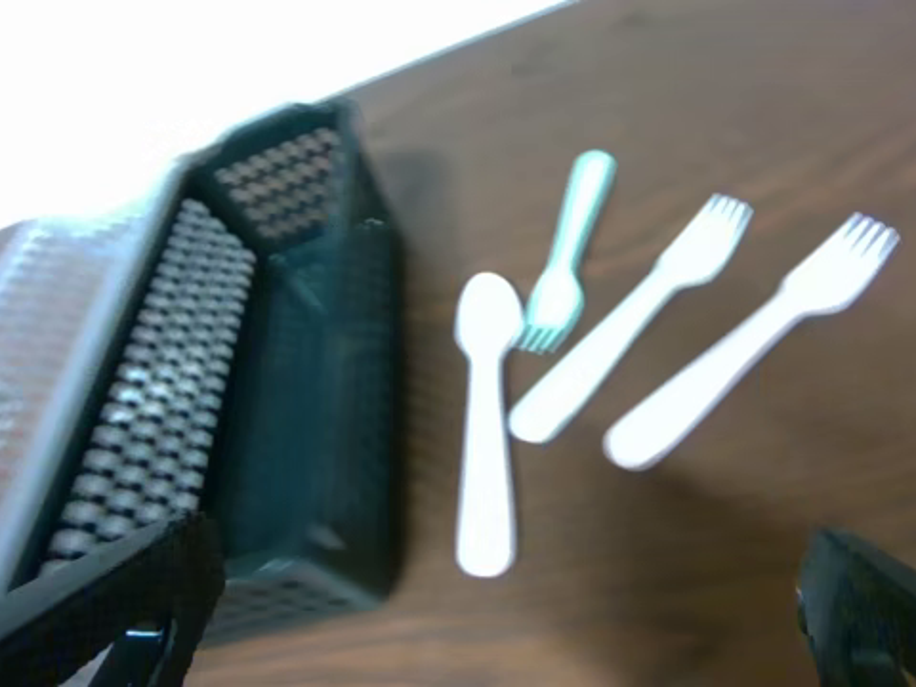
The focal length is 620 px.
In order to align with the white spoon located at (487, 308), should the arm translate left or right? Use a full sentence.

With respect to the fingers, the white spoon located at (487, 308) is located on the left.

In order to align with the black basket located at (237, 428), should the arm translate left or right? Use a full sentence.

With respect to the fingers, the black basket located at (237, 428) is located on the left.

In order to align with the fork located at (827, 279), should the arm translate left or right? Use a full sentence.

With respect to the fingers, the fork located at (827, 279) is located on the right.

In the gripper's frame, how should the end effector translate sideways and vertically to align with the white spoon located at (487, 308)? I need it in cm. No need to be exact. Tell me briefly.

Shift 1 centimetre to the left and 5 centimetres down.

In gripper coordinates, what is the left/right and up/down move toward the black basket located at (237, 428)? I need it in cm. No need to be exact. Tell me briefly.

Move 15 centimetres to the left and 12 centimetres down.

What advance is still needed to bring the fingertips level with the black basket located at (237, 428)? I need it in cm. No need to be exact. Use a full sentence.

Counting only the direction the gripper points, the black basket located at (237, 428) is ahead of the jaw tips by 23 centimetres.

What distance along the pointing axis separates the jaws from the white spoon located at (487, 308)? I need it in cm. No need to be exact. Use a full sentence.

Along the gripper's pointing direction, the white spoon located at (487, 308) lies ahead of the fingertips by 25 centimetres.

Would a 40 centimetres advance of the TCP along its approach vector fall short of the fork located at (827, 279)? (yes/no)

no

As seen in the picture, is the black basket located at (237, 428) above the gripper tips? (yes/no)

Yes.

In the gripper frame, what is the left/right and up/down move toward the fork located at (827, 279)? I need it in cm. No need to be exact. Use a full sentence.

Move the gripper 15 centimetres to the right and 2 centimetres down.

